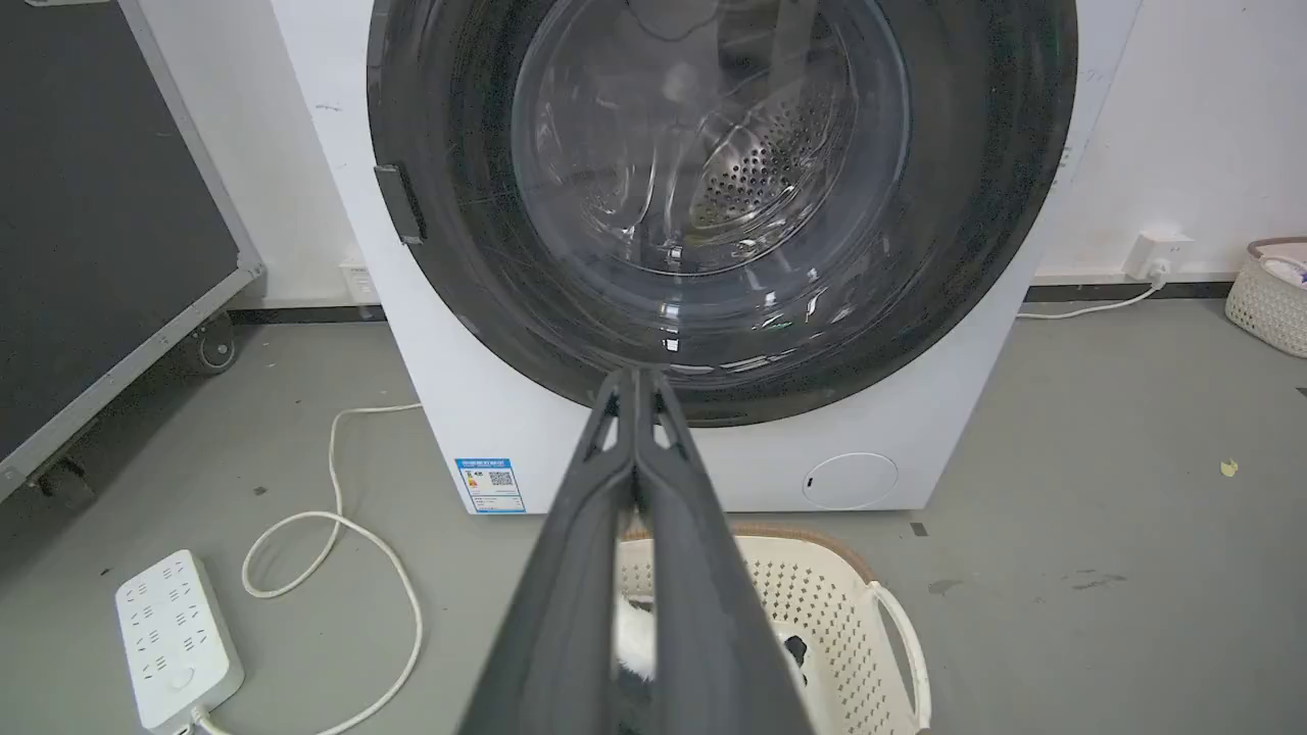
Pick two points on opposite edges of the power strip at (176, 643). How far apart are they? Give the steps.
Real size: about 11.3 cm
Edge pixels: (128, 662), (224, 625)
Apparent size = sqrt((224 - 128)^2 + (662 - 625)^2) = 103 px
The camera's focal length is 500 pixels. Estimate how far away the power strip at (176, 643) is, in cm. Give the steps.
Depth = focal length * real size / apparent size = 500 * 11.3 / 103 = 54.9 cm
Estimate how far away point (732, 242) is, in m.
0.471
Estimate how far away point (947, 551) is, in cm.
63.0
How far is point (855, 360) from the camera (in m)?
0.444
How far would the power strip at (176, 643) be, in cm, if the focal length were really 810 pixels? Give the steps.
Depth = focal length * real size / apparent size = 810 * 11.3 / 103 = 88.9 cm
